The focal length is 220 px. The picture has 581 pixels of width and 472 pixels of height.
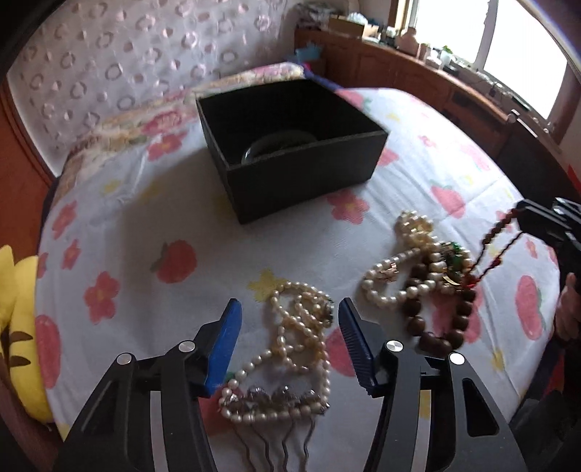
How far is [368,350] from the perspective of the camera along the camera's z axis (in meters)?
0.08

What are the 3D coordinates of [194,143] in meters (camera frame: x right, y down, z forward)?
(-0.108, -0.116, 0.216)

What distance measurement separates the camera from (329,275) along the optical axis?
148 mm

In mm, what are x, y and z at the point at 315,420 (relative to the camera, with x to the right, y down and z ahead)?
(15, 102, 102)

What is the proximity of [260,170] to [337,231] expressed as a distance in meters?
0.07

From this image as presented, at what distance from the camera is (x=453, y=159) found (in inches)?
9.02

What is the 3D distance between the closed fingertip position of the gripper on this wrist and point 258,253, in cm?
4.4

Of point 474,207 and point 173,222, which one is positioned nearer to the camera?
point 173,222

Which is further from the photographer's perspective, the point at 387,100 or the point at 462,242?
the point at 387,100

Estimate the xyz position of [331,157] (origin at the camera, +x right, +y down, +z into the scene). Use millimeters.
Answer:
(28, -61, 143)

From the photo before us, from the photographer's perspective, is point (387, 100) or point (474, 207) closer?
point (474, 207)

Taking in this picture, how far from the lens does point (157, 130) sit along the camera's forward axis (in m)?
0.70

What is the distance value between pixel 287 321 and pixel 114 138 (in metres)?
1.08

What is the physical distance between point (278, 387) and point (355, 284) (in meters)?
0.08

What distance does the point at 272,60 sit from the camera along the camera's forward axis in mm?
1492

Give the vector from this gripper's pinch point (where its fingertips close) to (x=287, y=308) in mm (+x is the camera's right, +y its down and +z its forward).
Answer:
(-2, 4, 6)

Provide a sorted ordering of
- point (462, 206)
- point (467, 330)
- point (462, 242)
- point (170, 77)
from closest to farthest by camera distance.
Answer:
point (467, 330) < point (462, 242) < point (462, 206) < point (170, 77)

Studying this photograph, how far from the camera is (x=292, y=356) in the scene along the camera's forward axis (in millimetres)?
122

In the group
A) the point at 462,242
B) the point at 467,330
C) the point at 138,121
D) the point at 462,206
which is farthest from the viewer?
the point at 138,121

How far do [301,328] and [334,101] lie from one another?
0.652ft

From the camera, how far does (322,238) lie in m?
0.16

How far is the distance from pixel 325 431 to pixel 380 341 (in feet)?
0.24

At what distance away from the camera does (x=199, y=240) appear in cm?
15.8

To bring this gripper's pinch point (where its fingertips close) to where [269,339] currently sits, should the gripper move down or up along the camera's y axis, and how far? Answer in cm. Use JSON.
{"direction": "down", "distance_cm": 2.1}

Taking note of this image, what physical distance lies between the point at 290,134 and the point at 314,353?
0.18m

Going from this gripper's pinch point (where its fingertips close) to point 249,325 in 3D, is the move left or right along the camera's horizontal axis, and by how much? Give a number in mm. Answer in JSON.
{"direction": "left", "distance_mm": 25}

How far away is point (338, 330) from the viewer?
0.427 ft
